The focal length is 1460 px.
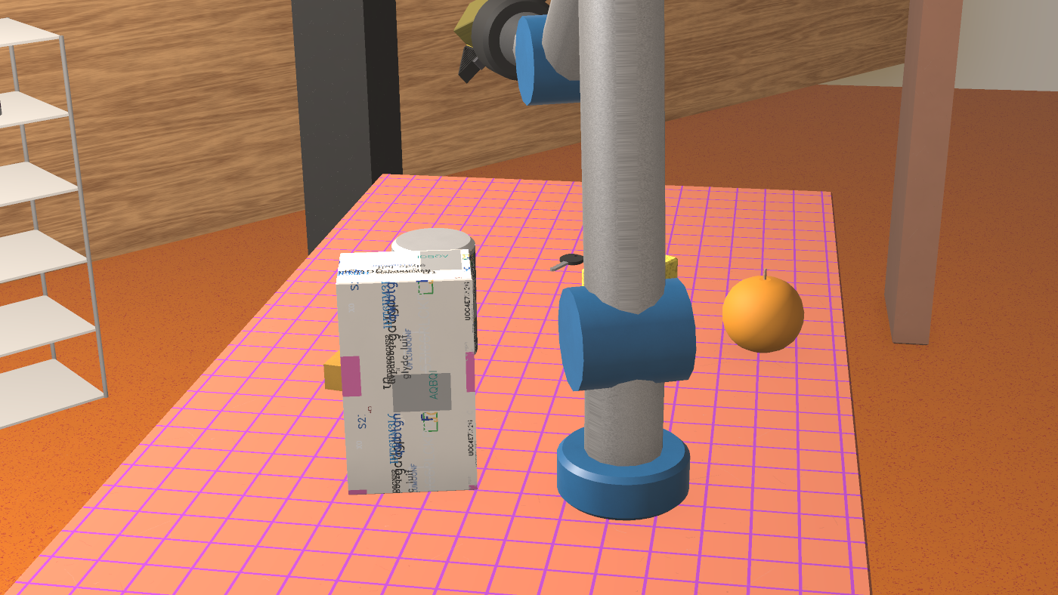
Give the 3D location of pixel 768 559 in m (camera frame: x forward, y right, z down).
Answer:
(0.995, 0.164, 0.179)

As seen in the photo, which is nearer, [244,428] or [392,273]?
[392,273]

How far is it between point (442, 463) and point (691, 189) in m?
0.805

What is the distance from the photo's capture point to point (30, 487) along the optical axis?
8.857 feet

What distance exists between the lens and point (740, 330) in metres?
1.296

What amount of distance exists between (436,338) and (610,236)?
149 mm

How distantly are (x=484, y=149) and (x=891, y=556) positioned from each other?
2.488 metres

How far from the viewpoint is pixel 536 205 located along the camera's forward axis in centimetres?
173.9

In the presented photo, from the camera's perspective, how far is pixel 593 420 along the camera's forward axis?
1.048 m

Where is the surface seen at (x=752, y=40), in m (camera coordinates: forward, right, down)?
(5.357, 0.821, -0.946)

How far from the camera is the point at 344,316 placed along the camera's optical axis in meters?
1.031

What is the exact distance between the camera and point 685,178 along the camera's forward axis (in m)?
4.514

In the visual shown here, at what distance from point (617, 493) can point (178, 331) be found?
2523 mm

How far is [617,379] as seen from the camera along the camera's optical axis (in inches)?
40.08

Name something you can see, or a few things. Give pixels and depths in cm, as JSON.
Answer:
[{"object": "box", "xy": [407, 371], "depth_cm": 104.9}]

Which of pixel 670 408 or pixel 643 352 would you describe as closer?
pixel 643 352

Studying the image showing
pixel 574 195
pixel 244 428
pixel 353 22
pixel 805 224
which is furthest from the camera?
pixel 353 22

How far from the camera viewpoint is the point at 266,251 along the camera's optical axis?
12.826 ft
